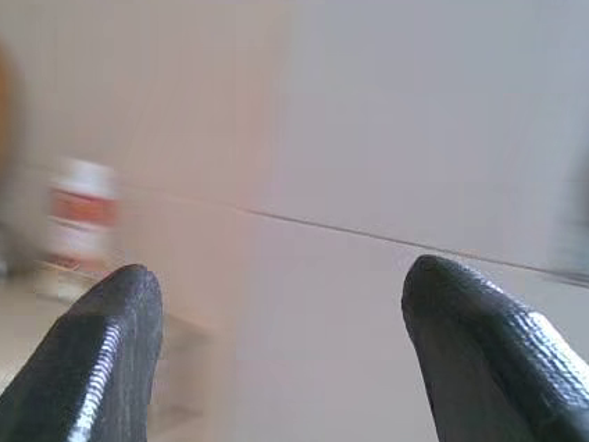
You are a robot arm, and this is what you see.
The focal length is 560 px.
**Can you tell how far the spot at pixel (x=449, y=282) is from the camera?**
Around 9.0 centimeters.

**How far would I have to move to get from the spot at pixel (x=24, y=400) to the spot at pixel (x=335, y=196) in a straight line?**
Around 44.6 centimeters.

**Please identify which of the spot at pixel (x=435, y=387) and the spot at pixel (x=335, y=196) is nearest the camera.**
The spot at pixel (x=435, y=387).

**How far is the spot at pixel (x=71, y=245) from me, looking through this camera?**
Around 53.4 centimeters.

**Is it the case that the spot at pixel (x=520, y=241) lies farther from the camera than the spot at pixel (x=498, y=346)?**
Yes.

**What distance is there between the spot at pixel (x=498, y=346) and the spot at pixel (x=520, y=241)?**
Around 38.2 centimeters.

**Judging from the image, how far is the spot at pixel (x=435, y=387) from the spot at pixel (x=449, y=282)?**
Around 1.7 centimeters.

